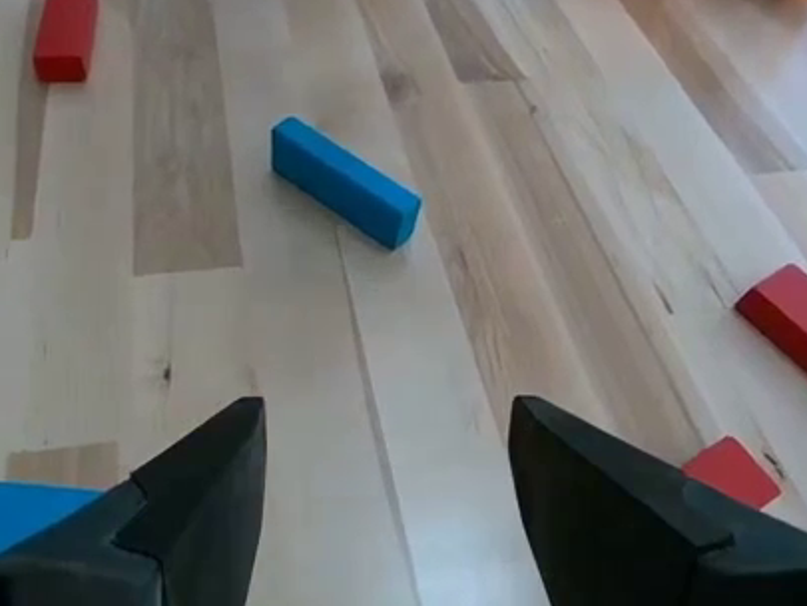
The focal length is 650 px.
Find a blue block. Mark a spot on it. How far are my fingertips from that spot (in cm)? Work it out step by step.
Where the fingertips would meet: pixel (387, 429), depth ≈ 10.9 cm
Blue block: pixel (311, 162), depth ≈ 28.8 cm
Forward = object depth - fingertip depth = 28.8 - 10.9 = 17.9 cm
Right of the fingertips ≈ -1.6 cm
Down from the fingertips ≈ -8.8 cm
Total distance = √(forward² + right² + down²) = √(17.9² + (-1.6)² + (-8.8)²) = 20.0 cm
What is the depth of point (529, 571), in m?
0.216
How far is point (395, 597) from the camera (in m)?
0.209
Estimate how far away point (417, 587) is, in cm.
21.1
